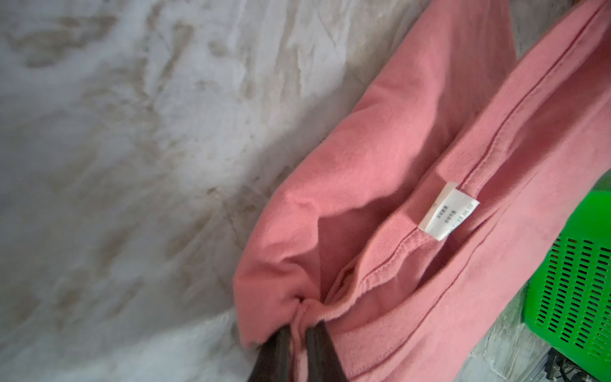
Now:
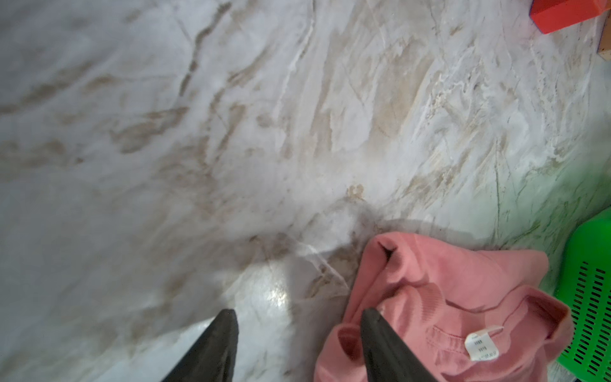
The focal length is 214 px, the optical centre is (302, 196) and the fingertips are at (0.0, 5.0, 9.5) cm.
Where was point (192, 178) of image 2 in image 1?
[128, 110]
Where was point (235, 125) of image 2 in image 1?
[180, 49]
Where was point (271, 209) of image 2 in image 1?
[232, 157]
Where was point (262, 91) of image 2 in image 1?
[214, 11]
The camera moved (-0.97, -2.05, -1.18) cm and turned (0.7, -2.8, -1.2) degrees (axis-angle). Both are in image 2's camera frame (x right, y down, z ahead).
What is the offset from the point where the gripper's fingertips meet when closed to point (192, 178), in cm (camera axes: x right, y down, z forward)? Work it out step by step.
Same point in image 1: (128, 110)
Lens distortion: small
With the camera's turn undone = (128, 110) rotated by (-0.7, 2.8, 1.2) degrees = (147, 113)
Parallax in y = 113 - 178 = -65 px
Pixels from centre = 113 - 196 = -83 px
Depth = (focal length · move down - pixels from centre · move ahead) / parallax = (214 · (-2.05) - (-83) · (-1.18)) / (-65) = (-438.7 - 97.94) / (-65) = -536.64 / (-65) = 8.3 cm
Right of the camera = (x - centre x) · depth / focal length = (192 - 302) · 8.3 / 214 = -4.3 cm
Down from the camera = (y - centre y) · depth / focal length = (178 - 196) · 8.3 / 214 = -0.7 cm
Offset = (right, down, depth) - fingertips = (-4.3, -0.7, 8.3) - (0.0, 5.0, 9.5) = (-4.3, -5.7, -1.2) cm
Between the fingers? no
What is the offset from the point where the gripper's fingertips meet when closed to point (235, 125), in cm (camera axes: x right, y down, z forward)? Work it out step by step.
Same point in image 1: (180, 49)
Lens distortion: small
With the camera's turn undone = (180, 49) rotated by (-0.7, 2.8, 1.2) degrees = (197, 54)
Parallax in y = 54 - 125 = -71 px
Pixels from centre = 54 - 196 = -142 px
Depth = (focal length · move down - pixels from centre · move ahead) / parallax = (214 · (-2.05) - (-142) · (-1.18)) / (-71) = (-438.7 - 167.56) / (-71) = -606.26 / (-71) = 8.5 cm
Right of the camera = (x - centre x) · depth / focal length = (235 - 302) · 8.5 / 214 = -2.7 cm
Down from the camera = (y - centre y) · depth / focal length = (125 - 196) · 8.5 / 214 = -2.8 cm
Offset = (right, down, depth) - fingertips = (-2.7, -2.8, 8.5) - (0.0, 5.0, 9.5) = (-2.7, -7.8, -1.0) cm
Between the fingers? no
